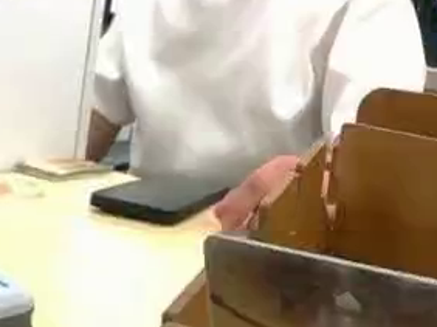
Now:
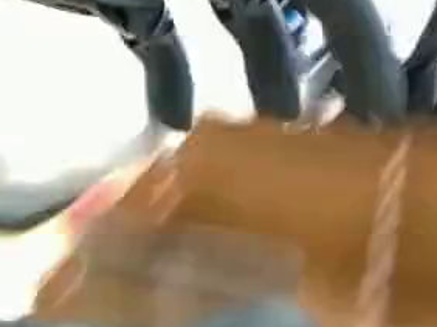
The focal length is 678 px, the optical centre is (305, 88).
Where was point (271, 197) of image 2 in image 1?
out of view
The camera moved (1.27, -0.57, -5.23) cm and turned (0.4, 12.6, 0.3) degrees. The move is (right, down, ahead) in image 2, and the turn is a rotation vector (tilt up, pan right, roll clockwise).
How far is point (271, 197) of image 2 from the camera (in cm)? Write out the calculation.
Match in image 1: out of view, so can't triangulate
Depth by eye ~ 28.6 cm
